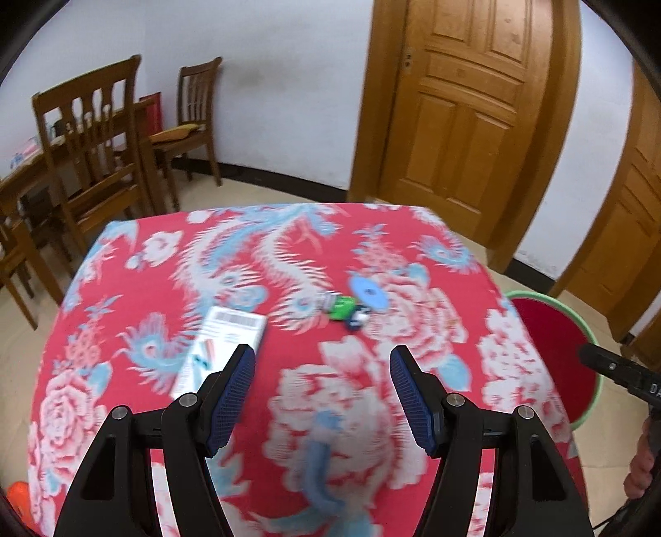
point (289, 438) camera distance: 6.0 in.
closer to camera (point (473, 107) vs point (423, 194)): Point (473, 107).
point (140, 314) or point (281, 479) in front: Point (281, 479).
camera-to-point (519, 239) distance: 40.0 in.
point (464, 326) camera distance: 9.2 in.
